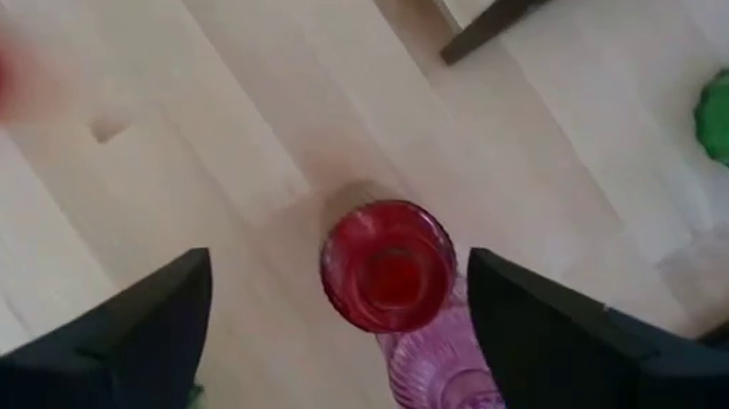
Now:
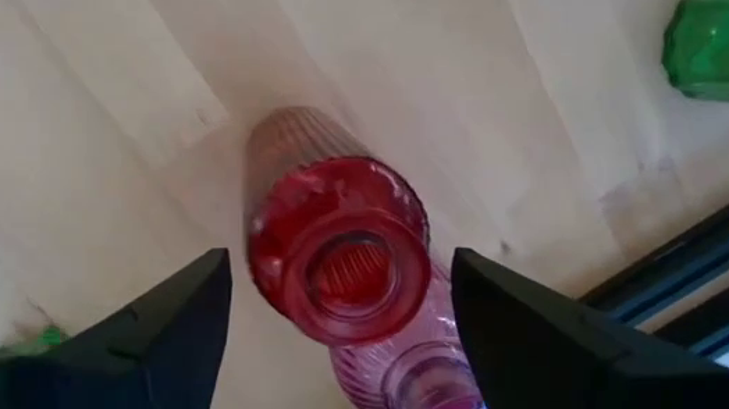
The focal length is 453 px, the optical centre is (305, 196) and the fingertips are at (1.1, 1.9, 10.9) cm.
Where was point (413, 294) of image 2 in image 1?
[437, 296]
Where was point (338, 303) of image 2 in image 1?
[382, 301]
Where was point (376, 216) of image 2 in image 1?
[415, 239]
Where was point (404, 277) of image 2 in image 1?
[430, 282]
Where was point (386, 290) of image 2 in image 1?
[417, 293]
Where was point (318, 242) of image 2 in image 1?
[369, 256]
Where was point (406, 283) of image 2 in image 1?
[432, 286]
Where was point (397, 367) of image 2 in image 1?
[442, 383]
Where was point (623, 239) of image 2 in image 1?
[690, 308]
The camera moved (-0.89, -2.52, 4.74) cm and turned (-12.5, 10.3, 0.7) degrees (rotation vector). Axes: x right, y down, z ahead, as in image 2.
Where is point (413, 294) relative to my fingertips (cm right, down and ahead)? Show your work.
Match in image 1: (437, 296)
Lens distortion: small
With the camera's turn undone = (437, 296) rotated by (12.5, -10.3, -0.7) degrees = (350, 193)
Disparity in y = 193 - 294 = -101 px
Pixels from centre = 193 - 196 = -3 px
Depth = (focal length * move down - pixels from centre * move ahead) / disparity = (453 * (-2.52) - (-3) * 4.74) / (-101) = (-1141.56 - (-14.22)) / (-101) = -1127.34 / (-101) = 11.2 cm
Right of the camera = (x - centre x) * depth / focal length = (413 - 305) * 11.2 / 453 = 2.7 cm
Down from the camera = (y - centre y) * depth / focal length = (294 - 196) * 11.2 / 453 = 2.4 cm
Offset = (right, down, depth) - fingertips = (2.7, 2.4, 11.2) - (1.1, 1.9, 10.9) = (1.6, 0.5, 0.3) cm
Between the fingers? yes
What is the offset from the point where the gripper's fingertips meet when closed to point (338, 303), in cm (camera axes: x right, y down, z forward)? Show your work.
Match in image 1: (382, 301)
Lens distortion: small
With the camera's turn undone = (382, 301) rotated by (12.5, -10.3, -0.7) degrees = (299, 199)
Disparity in y = 199 - 303 = -104 px
Pixels from centre = 199 - 196 = 3 px
Depth = (focal length * move down - pixels from centre * move ahead) / disparity = (453 * (-2.52) - 3 * 4.74) / (-104) = (-1141.56 - 14.22) / (-104) = -1155.78 / (-104) = 11.1 cm
Right of the camera = (x - centre x) * depth / focal length = (338 - 305) * 11.1 / 453 = 0.8 cm
Down from the camera = (y - centre y) * depth / focal length = (303 - 196) * 11.1 / 453 = 2.6 cm
Offset = (right, down, depth) - fingertips = (0.8, 2.6, 11.1) - (1.1, 1.9, 10.9) = (-0.3, 0.7, 0.2) cm
Between the fingers? yes
